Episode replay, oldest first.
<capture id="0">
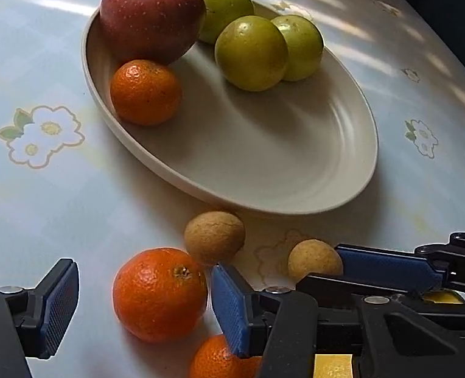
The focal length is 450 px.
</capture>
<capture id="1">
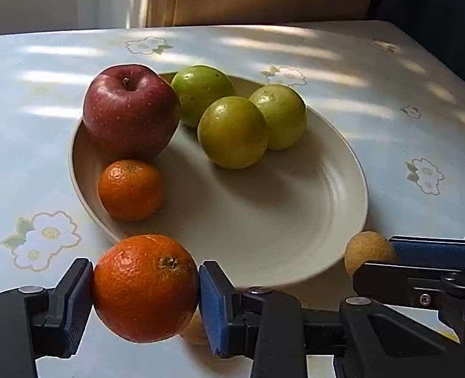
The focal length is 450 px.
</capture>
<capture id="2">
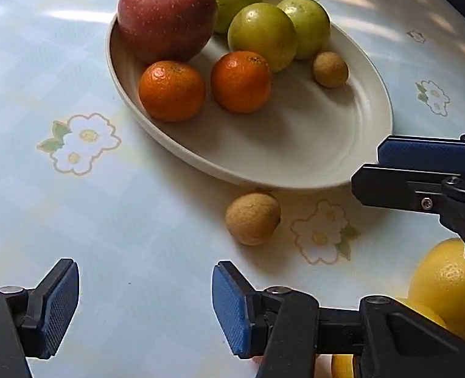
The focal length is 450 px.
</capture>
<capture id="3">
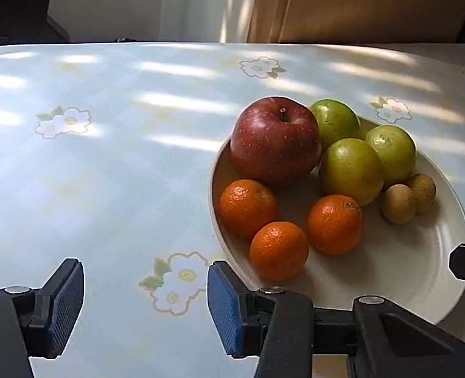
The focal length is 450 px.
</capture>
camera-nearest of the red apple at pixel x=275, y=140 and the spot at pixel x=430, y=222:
The red apple at pixel x=275, y=140.
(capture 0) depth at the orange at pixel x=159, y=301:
0.165 metres.
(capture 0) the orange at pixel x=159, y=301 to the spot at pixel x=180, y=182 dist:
0.063 metres.
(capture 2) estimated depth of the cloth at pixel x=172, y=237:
0.228 metres.
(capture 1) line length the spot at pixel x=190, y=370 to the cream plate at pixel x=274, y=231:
0.107 metres.
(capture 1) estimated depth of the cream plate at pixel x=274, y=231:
0.287 metres.
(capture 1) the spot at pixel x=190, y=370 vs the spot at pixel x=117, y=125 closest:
The spot at pixel x=190, y=370.
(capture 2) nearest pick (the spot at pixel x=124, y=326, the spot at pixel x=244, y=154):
The spot at pixel x=124, y=326.
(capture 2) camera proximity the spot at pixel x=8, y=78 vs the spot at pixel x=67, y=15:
The spot at pixel x=8, y=78.
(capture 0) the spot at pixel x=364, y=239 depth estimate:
0.274 metres.
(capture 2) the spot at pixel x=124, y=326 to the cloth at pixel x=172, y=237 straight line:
0.054 metres.
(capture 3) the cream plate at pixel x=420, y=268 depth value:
0.304 metres.
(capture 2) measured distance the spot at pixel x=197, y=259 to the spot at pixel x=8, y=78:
0.161 metres.
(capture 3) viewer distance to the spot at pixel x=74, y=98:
0.361 metres.
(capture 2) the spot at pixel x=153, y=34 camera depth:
0.246 metres.
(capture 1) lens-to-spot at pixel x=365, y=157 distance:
0.370 metres.
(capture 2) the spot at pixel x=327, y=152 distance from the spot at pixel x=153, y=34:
0.132 metres.
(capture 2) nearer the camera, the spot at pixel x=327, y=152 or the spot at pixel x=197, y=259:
The spot at pixel x=197, y=259.
